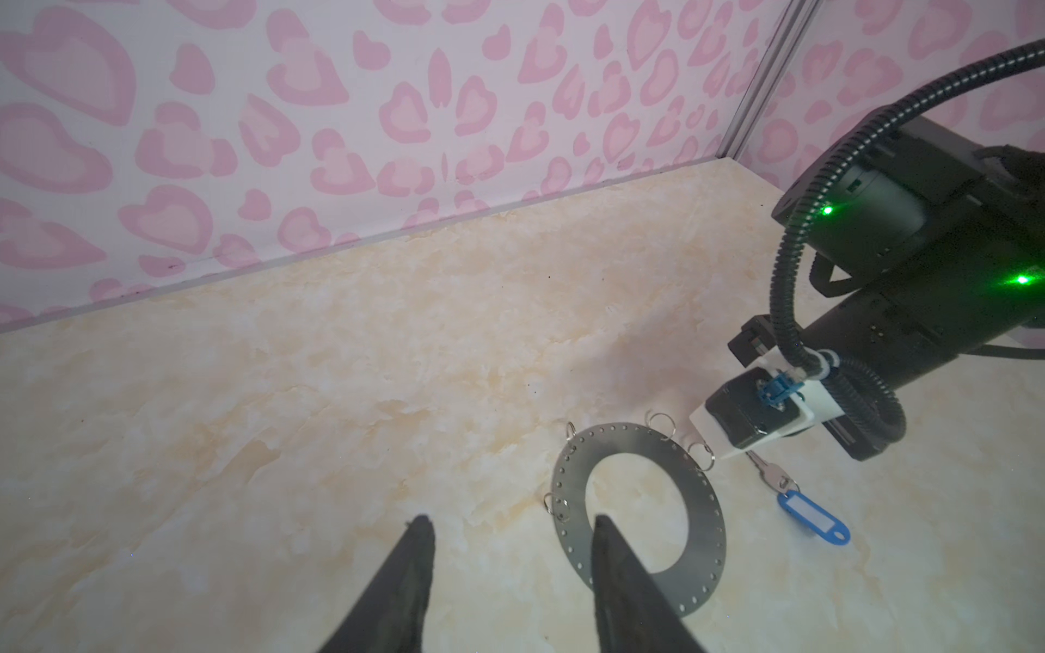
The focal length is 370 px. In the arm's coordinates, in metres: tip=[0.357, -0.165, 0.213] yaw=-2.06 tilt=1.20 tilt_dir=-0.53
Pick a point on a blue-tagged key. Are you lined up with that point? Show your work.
Blue-tagged key: at (825, 524)
Spot straight below the gripper: (478, 624)
Gap right in the picture ≈ 0.274 m
Gap up in the picture ≈ 0.056 m
Picture right, in the arm's axes = (cos(yaw), sin(yaw)) = (cos(-2.06), sin(-2.06)) = (-0.470, -0.883)
Picture up, in the arm's axes = (-sin(yaw), cos(yaw)) = (0.883, -0.470)
Move = gap right * picture right + gap up * picture up = 0.274 * (-0.470, -0.883) + 0.056 * (0.883, -0.470) = (-0.079, -0.268) m
Goal = tip + move = (0.357, -0.165) + (-0.079, -0.268) = (0.278, -0.433) m
Distance to move = sqrt((-0.079)^2 + (-0.268)^2) = 0.279 m
Lined up (within 0.02 m)? 0.279 >= 0.02, so no
